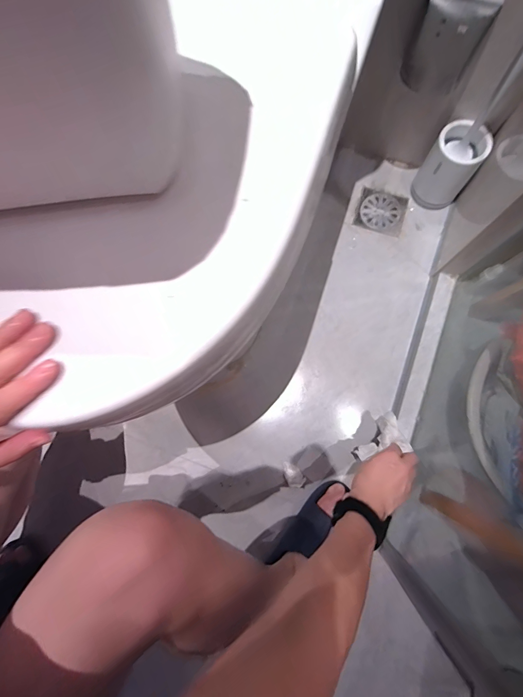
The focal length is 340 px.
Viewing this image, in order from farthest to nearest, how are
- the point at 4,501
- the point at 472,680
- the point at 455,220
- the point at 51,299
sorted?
the point at 455,220 → the point at 472,680 → the point at 4,501 → the point at 51,299

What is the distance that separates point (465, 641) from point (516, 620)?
9.4 centimetres

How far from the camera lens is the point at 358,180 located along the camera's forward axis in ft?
2.515

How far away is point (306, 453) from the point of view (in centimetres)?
65.2

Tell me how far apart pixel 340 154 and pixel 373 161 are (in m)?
0.082

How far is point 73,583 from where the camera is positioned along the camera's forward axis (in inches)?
9.39

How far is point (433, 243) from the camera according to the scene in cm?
72.6

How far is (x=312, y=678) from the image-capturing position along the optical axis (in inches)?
9.34

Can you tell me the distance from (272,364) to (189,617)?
451 mm

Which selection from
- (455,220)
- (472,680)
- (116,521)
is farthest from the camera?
(455,220)

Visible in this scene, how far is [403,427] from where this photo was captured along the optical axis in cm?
62.4

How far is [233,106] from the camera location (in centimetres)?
26.2

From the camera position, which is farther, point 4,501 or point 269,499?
point 269,499

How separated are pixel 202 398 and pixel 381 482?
1.171ft

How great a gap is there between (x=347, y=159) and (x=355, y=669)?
0.989 meters

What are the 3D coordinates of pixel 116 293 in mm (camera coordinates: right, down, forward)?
(-104, -40, 244)

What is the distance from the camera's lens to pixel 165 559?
25.0 centimetres

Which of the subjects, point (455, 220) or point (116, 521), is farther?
point (455, 220)

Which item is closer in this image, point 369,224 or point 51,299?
point 51,299

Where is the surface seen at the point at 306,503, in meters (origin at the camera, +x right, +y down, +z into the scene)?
(0.082, 0.285, 0.624)

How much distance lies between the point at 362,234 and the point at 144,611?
2.382 feet

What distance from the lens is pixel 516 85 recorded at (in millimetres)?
562

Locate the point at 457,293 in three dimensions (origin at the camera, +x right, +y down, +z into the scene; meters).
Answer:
(0.381, -0.106, 0.659)
